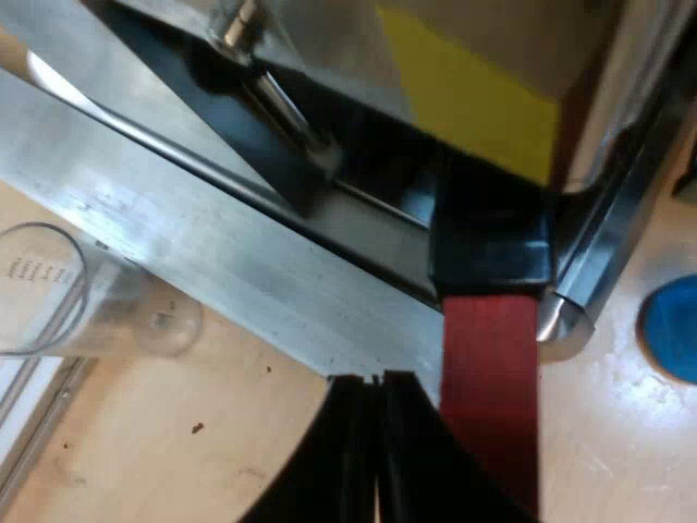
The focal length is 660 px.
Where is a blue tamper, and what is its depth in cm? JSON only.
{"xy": [673, 340], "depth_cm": 30.0}
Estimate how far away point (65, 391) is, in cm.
35.1
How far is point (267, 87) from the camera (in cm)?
21.7
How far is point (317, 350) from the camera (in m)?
0.289
